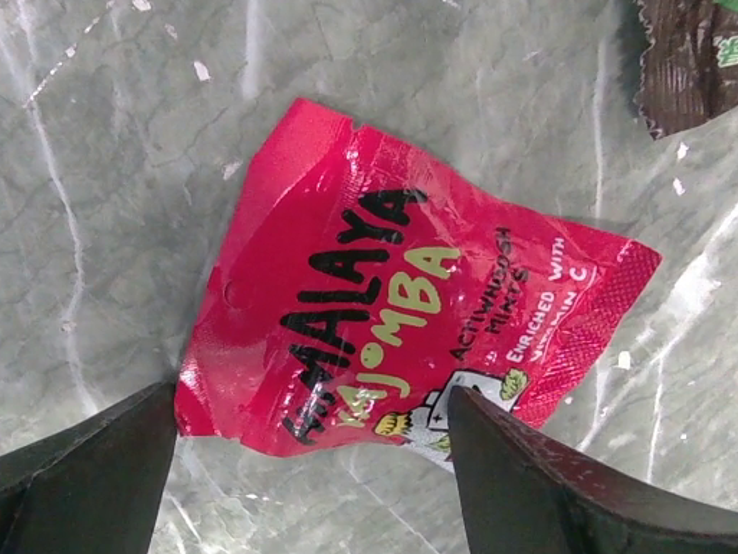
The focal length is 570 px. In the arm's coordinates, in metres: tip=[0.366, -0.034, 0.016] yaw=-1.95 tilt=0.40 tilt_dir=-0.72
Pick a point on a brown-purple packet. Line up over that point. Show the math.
Brown-purple packet: pixel (720, 51)
Going straight down, the gripper lands at: (338, 399)
Gap right in the image ≈ 0.078 m
Gap up in the image ≈ 0.083 m
Image right, in the arm's axes = (cos(yaw), sin(yaw)) = (cos(-1.95), sin(-1.95)) = (-0.370, -0.929)
Image up, in the arm's axes = (-sin(yaw), cos(yaw)) = (0.929, -0.370)
Move = gap right × image right + gap up × image up = 0.078 × (-0.370, -0.929) + 0.083 × (0.929, -0.370) = (0.048, -0.103) m
Target = tip + move = (0.366, -0.034) + (0.048, -0.103) = (0.414, -0.137) m
Distance to move = √(0.048² + (-0.103)²) = 0.114 m
Lined up already (within 0.02 m)? 0.114 ≥ 0.02, so no
